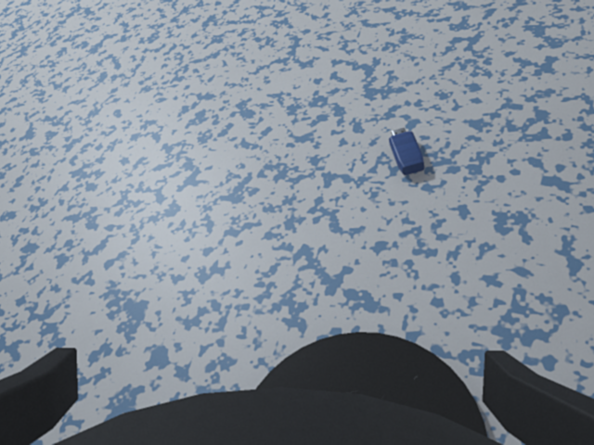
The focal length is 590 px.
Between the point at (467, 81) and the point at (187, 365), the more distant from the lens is the point at (467, 81).
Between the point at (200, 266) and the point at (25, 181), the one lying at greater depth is the point at (25, 181).
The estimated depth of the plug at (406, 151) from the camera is 32.0 centimeters.
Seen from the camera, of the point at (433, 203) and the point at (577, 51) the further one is the point at (577, 51).
